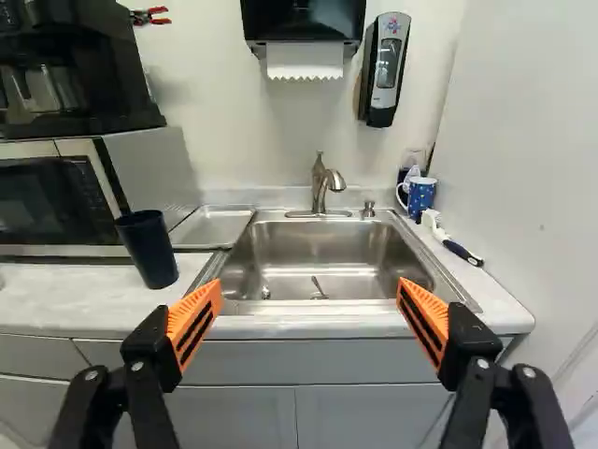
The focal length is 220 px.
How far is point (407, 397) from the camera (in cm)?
52.3
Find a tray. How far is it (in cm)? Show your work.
Pixel: (214, 227)
Endpoints: (174, 229), (245, 225)
Apparent size = sqrt((245 - 174)^2 + (229 - 225)^2) = 71 px
Real size ≈ 23.2 cm
Distance = focal length * real size / apparent size = 220 * 23.2 / 71 = 71.9 cm
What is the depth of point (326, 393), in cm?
52.0
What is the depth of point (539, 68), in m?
0.415
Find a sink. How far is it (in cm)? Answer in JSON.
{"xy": [318, 242], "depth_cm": 87.3}
